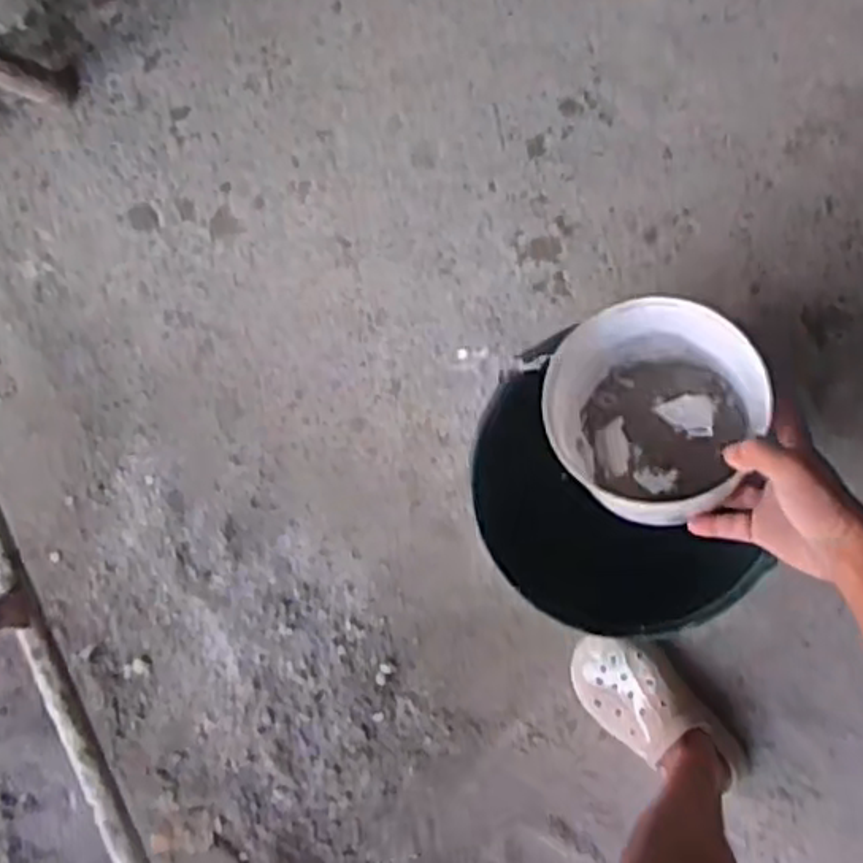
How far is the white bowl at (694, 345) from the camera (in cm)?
81.1
